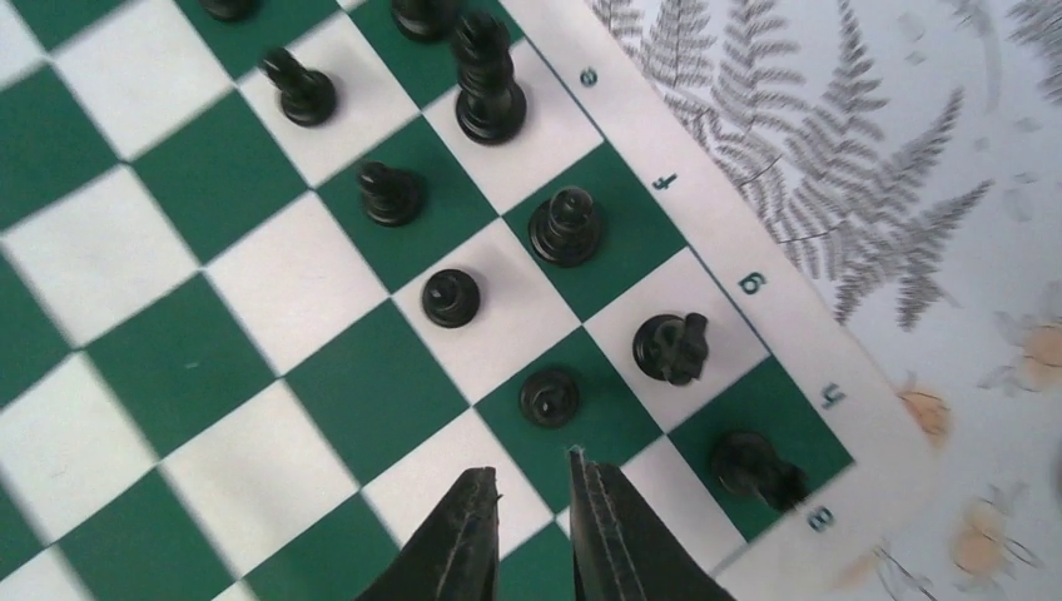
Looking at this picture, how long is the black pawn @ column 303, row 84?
0.022 m
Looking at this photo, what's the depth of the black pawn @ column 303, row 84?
0.136 m
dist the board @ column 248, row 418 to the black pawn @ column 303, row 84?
0.089 m
